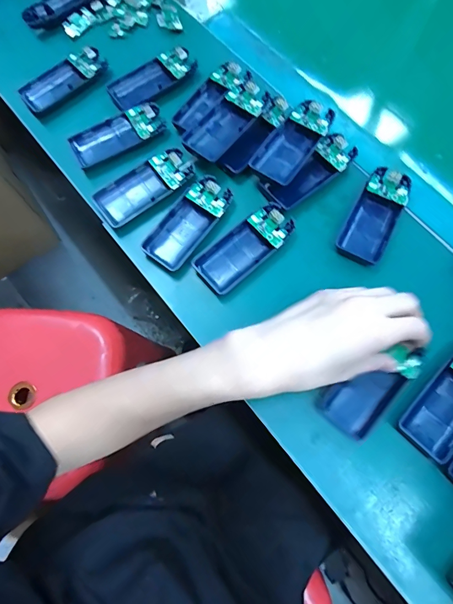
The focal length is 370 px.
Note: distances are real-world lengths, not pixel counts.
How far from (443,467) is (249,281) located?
0.226 metres

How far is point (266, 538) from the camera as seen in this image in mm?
391

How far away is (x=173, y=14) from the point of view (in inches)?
18.29

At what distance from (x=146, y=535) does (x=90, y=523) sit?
5.9 cm

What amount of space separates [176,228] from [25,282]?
103.5 cm

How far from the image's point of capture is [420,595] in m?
0.284

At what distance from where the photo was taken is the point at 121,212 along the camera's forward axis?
377 mm

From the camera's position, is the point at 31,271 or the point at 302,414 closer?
the point at 302,414

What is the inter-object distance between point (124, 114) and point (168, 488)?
0.427 m

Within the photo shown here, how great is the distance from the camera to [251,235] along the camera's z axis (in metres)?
0.366

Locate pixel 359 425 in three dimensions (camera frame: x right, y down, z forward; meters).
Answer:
(0.111, 0.103, 0.311)

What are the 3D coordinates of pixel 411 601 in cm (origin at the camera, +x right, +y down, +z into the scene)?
(14.2, 22.9, 28.4)

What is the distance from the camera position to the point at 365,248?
35.9 centimetres

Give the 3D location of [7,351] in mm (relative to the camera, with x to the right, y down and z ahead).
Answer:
(-368, 83, 623)

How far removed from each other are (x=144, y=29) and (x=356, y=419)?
516mm

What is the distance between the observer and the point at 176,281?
366 millimetres

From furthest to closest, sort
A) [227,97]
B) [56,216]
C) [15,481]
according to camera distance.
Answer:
1. [56,216]
2. [227,97]
3. [15,481]

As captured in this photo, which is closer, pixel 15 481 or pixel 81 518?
pixel 15 481

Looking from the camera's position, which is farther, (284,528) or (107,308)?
(107,308)

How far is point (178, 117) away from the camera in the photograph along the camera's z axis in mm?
406

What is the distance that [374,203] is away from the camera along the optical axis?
14.64 inches

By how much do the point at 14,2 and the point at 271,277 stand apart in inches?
19.60

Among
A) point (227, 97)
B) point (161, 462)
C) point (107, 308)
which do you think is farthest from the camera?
point (107, 308)
